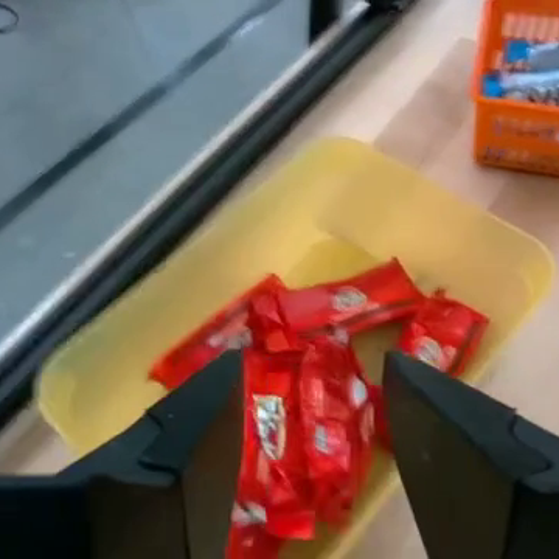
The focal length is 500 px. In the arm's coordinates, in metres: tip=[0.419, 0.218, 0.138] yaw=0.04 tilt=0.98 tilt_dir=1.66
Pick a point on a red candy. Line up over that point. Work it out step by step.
Red candy: pixel (443, 333)
Where the gripper would land: (318, 489)
Error right in the picture: about 0.063 m
Error up in the picture: about 0.071 m
Picture right, in the arm's axes = (cos(yaw), sin(yaw)) = (cos(0.04), sin(0.04)) = (0.999, 0.040)
Picture up, in the arm's axes = (-sin(yaw), cos(yaw)) = (-0.040, 0.999)
Move = error right * picture right + error up * picture up = 0.063 * (0.999, 0.040) + 0.071 * (-0.040, 0.999) = (0.060, 0.073) m
New position = tip + move = (0.419, 0.218) + (0.060, 0.073) = (0.479, 0.291) m
Distance to move = sqrt(0.060^2 + 0.073^2) = 0.094 m
Lined up before the move (within 0.02 m)? 0.094 >= 0.02, so no
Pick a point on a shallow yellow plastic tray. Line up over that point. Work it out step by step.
Shallow yellow plastic tray: pixel (347, 210)
Where the gripper would land: (318, 489)
Error right in the picture: about 0.025 m
Error up in the picture: about 0.147 m
Picture right, in the arm's axes = (cos(yaw), sin(yaw)) = (cos(0.04), sin(0.04)) = (0.999, 0.040)
Picture up, in the arm's axes = (-sin(yaw), cos(yaw)) = (-0.040, 0.999)
Move = error right * picture right + error up * picture up = 0.025 * (0.999, 0.040) + 0.147 * (-0.040, 0.999) = (0.019, 0.148) m
New position = tip + move = (0.419, 0.218) + (0.019, 0.148) = (0.438, 0.366) m
Distance to move = sqrt(0.019^2 + 0.148^2) = 0.149 m
Lined up before the move (within 0.02 m)? 0.149 >= 0.02, so no
